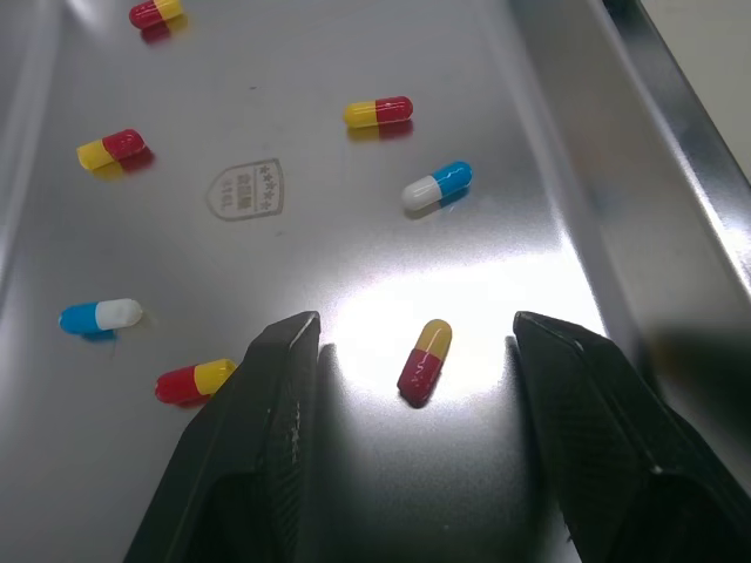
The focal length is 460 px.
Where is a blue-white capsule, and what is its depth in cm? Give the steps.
Position in the image: (452, 178)
Edges: (402, 202), (470, 170)
Apparent size = √((470 - 402)² + (202 - 170)²) = 75 px
Real size ≈ 2.0 cm
Distance from the camera = focal length · real size / apparent size = 460 · 2.0 / 75 = 12.3 cm
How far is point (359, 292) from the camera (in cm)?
11.8
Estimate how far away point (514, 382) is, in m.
0.10
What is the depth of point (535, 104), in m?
0.13
